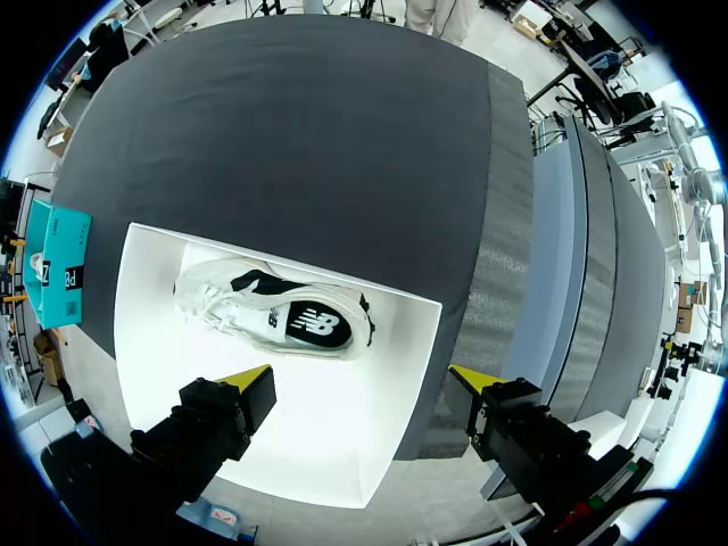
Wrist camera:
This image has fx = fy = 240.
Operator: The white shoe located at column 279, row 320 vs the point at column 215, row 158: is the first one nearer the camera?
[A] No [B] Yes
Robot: B
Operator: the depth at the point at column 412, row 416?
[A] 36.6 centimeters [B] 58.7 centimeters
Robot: A
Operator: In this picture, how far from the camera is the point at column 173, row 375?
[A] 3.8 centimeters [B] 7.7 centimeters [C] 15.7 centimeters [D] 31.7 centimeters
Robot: D
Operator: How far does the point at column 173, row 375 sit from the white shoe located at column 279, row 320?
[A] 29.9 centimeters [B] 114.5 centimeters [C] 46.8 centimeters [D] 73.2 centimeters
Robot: A
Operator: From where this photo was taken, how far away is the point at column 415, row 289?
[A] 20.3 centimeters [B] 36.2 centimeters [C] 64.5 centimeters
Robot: B
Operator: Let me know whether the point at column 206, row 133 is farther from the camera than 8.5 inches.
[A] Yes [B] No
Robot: A
